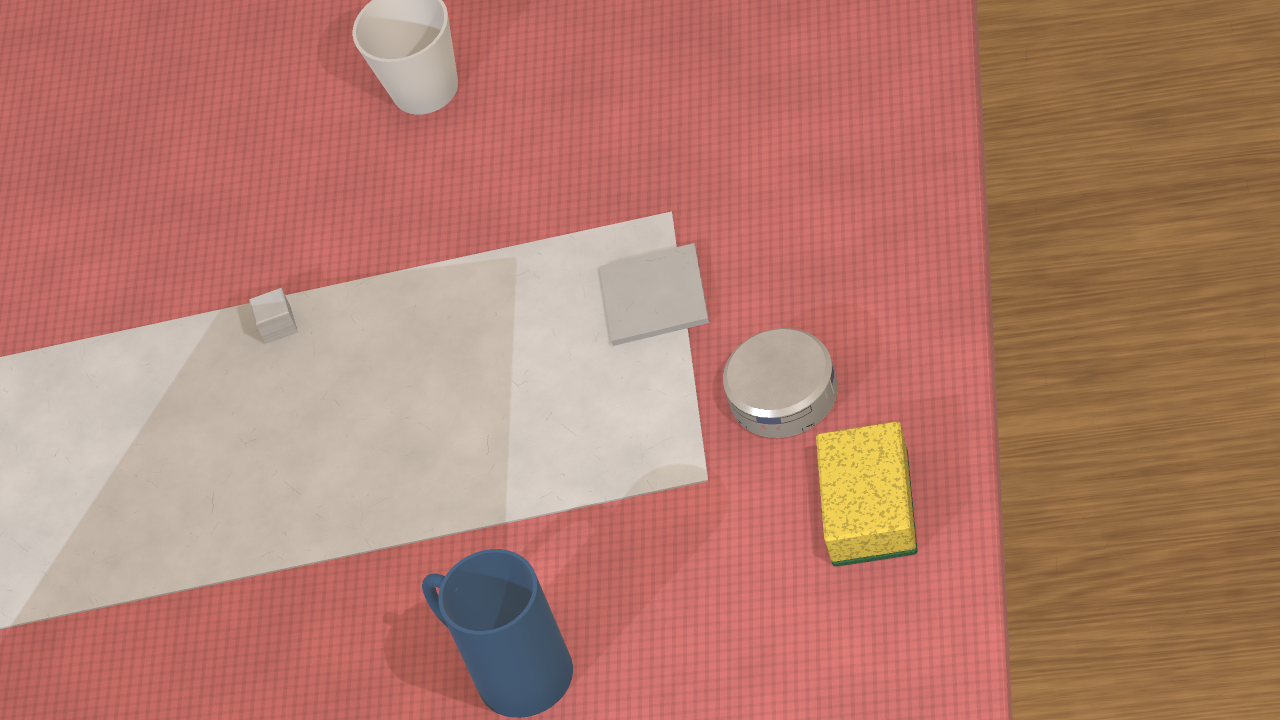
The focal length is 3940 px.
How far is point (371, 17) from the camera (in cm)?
328.2
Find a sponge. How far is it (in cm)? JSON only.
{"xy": [866, 494], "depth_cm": 292.5}
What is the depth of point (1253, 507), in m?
3.61
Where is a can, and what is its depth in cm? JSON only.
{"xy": [780, 382], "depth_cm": 300.8}
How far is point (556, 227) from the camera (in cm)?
319.6
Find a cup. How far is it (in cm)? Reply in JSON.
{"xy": [409, 51], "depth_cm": 332.1}
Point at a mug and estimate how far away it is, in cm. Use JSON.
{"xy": [503, 631], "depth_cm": 282.9}
